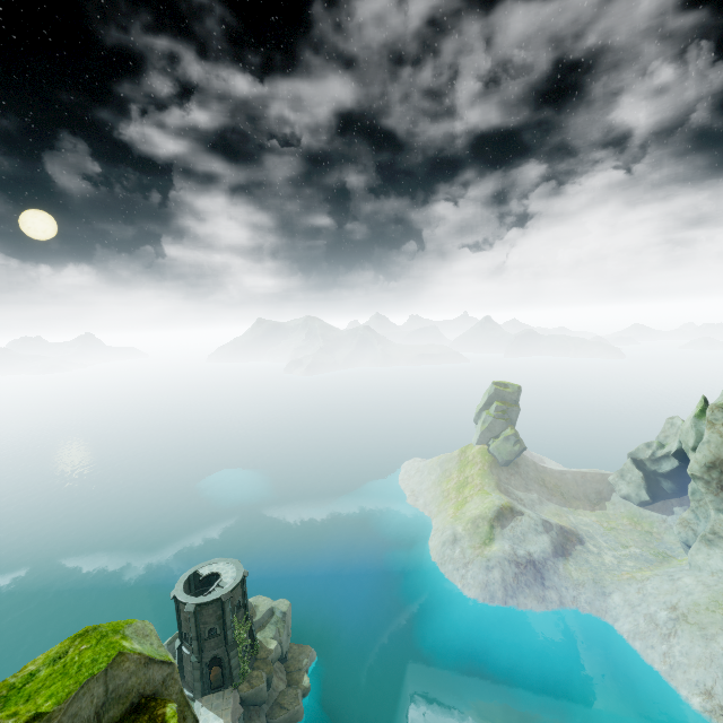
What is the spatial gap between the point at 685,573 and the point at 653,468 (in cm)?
2499

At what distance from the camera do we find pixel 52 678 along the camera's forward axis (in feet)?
16.3

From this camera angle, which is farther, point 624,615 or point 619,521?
point 619,521

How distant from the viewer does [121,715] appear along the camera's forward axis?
204 inches

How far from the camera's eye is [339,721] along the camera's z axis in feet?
143

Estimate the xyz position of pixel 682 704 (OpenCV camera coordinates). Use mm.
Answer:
(33840, 36100, 38062)

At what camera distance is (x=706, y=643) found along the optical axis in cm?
4016

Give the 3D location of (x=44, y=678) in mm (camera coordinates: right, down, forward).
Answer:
(-4373, 4373, 4988)

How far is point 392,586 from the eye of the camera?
62781 millimetres

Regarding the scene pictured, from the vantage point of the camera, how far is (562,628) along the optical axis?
48.6 metres

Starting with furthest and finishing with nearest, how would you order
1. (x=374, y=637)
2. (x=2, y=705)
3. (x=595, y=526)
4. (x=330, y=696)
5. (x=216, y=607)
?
(x=595, y=526)
(x=374, y=637)
(x=330, y=696)
(x=216, y=607)
(x=2, y=705)

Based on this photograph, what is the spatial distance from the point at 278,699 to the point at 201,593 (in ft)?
45.6

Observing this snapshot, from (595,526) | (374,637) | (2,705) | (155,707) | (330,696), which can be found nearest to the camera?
(2,705)

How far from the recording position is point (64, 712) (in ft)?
15.2

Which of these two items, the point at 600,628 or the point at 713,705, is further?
the point at 600,628

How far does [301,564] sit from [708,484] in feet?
229

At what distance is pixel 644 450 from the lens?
70750 mm

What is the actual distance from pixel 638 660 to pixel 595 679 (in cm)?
571

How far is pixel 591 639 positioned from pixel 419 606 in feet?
76.2

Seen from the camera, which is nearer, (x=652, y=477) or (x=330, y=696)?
(x=330, y=696)

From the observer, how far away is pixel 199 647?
118 feet

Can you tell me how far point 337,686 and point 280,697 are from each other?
39.2ft

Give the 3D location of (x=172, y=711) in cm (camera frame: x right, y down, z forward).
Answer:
(-278, 514, 531)
